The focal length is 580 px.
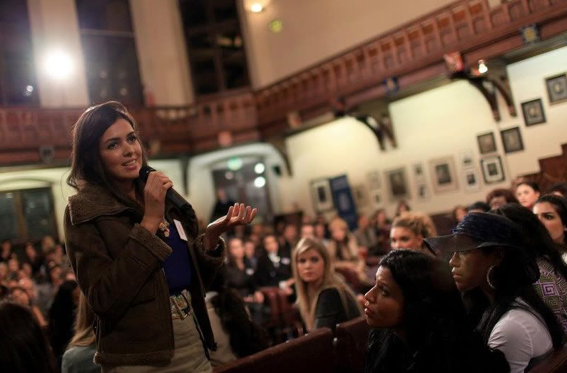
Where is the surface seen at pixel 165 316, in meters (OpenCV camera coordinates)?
(-0.31, 0.34, 1.53)

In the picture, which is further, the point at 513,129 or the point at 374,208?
the point at 374,208

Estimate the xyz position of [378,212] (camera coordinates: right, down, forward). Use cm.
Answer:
(179, 48, 1095)

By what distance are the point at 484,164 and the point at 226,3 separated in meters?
8.02

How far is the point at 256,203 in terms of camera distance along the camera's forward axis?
14.8m

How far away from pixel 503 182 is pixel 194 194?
24.7 feet

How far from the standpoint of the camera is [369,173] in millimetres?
12134

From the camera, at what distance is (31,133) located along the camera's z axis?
1144 cm

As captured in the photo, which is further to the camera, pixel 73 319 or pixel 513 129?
pixel 513 129

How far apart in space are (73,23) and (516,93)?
389 inches

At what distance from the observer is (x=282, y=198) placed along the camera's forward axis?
47.5 ft

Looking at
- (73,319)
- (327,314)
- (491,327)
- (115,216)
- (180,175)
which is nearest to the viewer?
(115,216)

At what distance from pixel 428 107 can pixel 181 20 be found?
23.2 ft

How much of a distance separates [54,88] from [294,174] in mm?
5819

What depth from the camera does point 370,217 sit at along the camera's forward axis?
11594 mm

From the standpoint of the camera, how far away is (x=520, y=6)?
846 cm

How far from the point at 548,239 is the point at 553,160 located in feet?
23.2

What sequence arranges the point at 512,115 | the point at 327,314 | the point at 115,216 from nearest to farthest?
the point at 115,216, the point at 327,314, the point at 512,115

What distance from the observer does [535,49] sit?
8926mm

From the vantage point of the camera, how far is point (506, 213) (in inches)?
103

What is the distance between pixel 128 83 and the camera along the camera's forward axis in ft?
47.5

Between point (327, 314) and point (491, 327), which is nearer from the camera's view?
point (491, 327)

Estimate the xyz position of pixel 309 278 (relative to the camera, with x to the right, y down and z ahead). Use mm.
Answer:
(163, 582, 3676)
